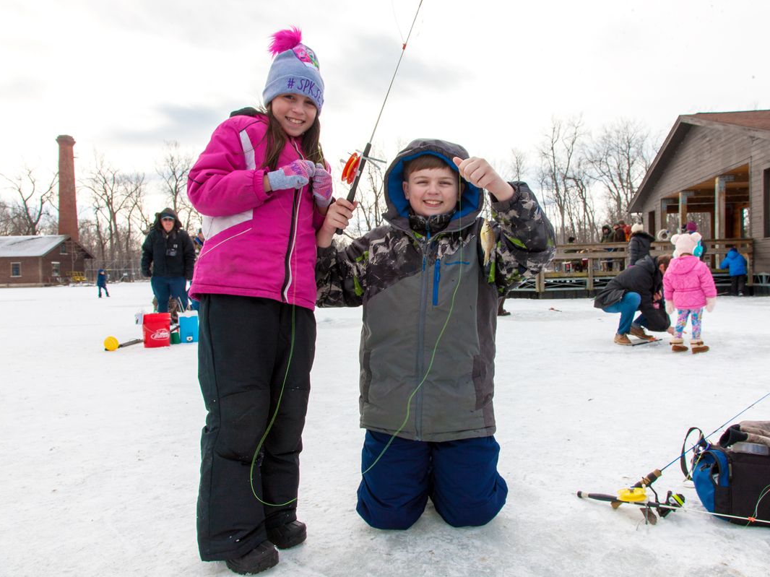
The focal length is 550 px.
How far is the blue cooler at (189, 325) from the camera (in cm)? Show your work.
Edges: (188, 312), (190, 342)
Actual span ≈ 41.7 cm
Span in pixels = √((190 - 188)² + (342 - 312)²) = 30 px
Distance = focal length · actual span / span in pixels = 550 · 41.7 / 30 = 764.5 cm
